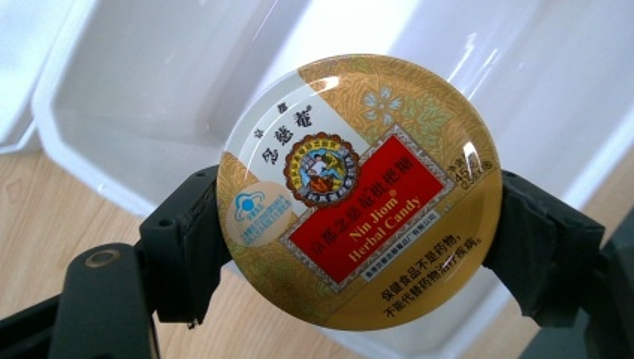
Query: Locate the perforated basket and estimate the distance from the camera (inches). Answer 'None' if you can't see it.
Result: None
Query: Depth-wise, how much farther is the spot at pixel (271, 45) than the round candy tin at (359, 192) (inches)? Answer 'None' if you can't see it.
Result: 6.1
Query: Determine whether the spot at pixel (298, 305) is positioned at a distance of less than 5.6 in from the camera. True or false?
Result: true
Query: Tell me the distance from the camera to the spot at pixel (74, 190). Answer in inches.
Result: 9.9
